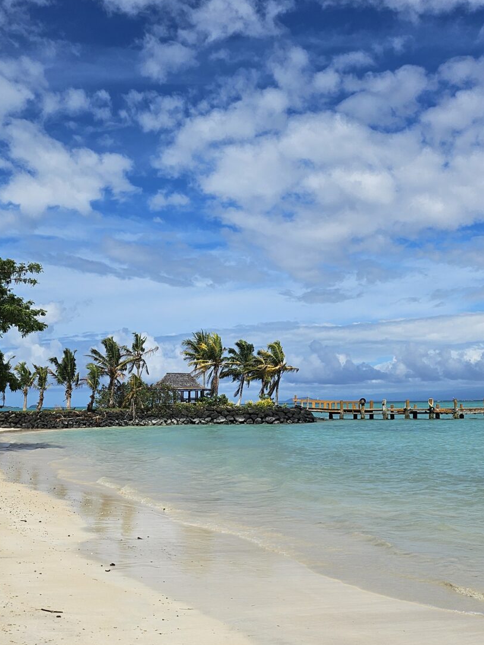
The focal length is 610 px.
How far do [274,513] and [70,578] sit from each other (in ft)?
22.6

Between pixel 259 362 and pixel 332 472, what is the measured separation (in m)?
53.1

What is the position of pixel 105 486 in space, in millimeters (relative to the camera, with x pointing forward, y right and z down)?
(16981, -3957, 4790)

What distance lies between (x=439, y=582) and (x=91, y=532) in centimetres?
549

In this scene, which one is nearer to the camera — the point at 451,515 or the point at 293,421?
the point at 451,515

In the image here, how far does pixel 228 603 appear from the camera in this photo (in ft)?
21.3

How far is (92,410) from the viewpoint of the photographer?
222 ft

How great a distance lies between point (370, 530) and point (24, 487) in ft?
29.1

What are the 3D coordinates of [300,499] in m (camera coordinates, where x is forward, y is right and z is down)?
(15.18, 1.45, 4.50)

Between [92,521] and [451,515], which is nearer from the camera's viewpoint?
[92,521]

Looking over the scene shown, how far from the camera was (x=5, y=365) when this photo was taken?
84.7 ft

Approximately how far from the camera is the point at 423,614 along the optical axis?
6634 millimetres

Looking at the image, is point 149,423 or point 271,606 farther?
point 149,423

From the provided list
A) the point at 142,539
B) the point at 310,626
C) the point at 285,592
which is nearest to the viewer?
the point at 310,626

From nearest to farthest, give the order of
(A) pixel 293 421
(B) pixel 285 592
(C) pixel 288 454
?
1. (B) pixel 285 592
2. (C) pixel 288 454
3. (A) pixel 293 421

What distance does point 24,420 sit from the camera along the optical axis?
203ft

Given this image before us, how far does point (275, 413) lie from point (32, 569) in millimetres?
64942

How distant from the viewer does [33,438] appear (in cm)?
4370

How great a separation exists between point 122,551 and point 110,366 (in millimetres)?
61919

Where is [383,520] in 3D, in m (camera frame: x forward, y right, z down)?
(12.57, 2.89, 4.13)

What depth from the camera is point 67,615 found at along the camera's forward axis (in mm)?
5488

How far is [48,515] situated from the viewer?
1115cm

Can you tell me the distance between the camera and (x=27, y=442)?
38597mm
